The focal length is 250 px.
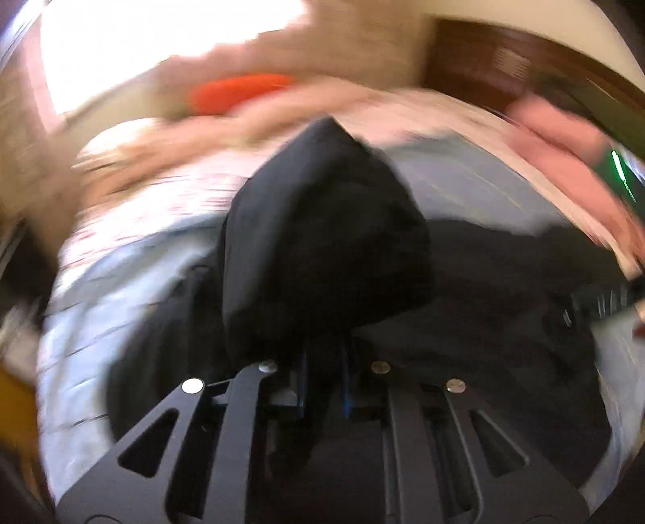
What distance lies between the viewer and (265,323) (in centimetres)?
8.3

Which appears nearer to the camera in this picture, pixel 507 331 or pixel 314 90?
pixel 507 331

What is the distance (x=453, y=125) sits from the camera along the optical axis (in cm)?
74.8

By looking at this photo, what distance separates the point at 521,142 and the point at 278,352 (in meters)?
0.890

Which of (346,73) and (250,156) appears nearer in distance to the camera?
(250,156)

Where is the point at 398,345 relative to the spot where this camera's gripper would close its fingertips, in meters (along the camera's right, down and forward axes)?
(0.084, 0.061, 0.122)

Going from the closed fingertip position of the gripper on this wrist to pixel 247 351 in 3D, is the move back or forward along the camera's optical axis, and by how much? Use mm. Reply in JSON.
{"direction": "back", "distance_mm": 42}

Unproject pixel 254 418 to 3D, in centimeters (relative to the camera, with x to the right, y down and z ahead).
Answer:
(-1.9, 4.4, 5.6)

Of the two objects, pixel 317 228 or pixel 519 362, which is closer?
pixel 317 228

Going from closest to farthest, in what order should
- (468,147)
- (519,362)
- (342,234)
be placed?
1. (342,234)
2. (519,362)
3. (468,147)

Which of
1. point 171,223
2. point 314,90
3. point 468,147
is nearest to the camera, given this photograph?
point 171,223

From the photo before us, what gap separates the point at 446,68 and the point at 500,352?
1.542m

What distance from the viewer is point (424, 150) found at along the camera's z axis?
0.593m

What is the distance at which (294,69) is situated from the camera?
0.980 metres

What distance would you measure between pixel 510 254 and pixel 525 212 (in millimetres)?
247

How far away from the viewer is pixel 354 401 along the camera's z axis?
67 millimetres

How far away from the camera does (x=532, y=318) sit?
8.25 inches

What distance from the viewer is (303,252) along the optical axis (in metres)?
0.078

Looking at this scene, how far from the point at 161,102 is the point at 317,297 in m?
1.262

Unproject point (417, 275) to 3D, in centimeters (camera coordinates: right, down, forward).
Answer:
(3.2, 0.6, 8.0)

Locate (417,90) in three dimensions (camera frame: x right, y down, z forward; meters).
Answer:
(0.602, -1.058, 1.224)

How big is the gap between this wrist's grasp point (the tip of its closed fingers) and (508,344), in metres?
0.238

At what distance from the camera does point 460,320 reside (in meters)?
0.254

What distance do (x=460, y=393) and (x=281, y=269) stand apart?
0.071 metres

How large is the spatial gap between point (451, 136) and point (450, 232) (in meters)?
0.509

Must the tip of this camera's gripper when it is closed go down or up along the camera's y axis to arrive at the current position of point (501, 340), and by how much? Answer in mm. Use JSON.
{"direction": "down", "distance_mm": 62}

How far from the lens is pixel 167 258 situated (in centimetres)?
39.9
